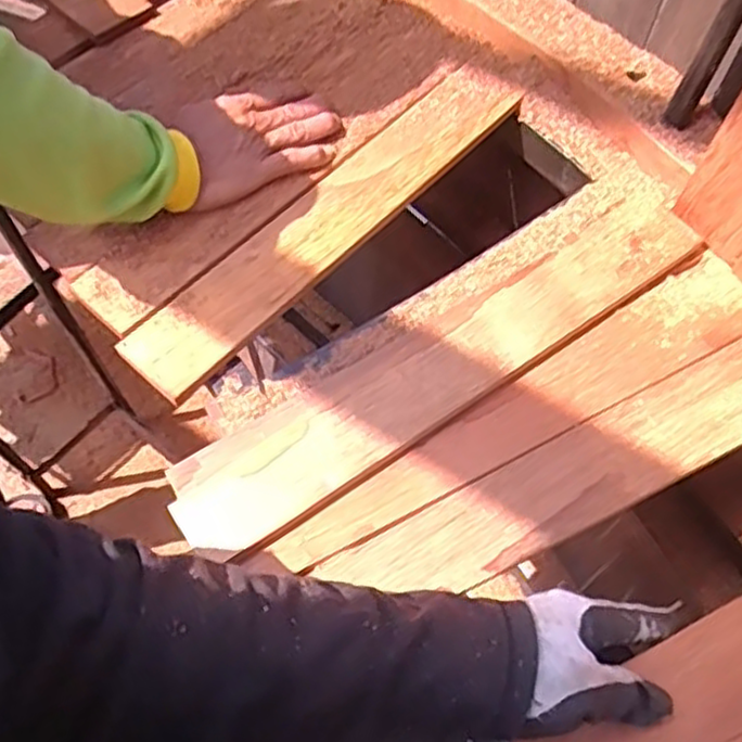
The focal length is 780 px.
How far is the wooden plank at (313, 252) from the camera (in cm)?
61.9
